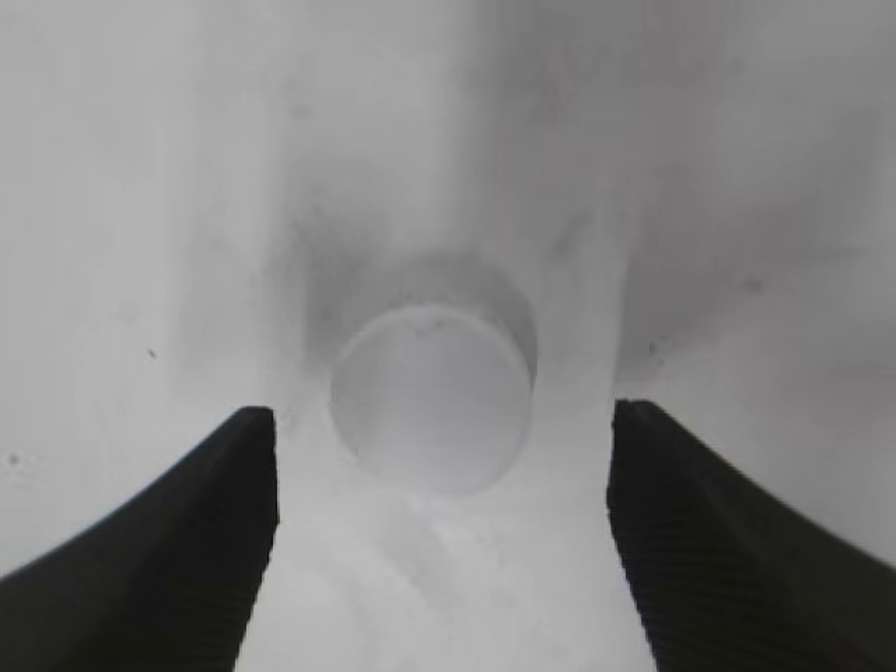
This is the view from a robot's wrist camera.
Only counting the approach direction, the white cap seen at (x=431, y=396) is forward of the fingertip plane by 21 mm.
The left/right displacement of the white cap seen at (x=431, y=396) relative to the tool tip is 2 mm left.
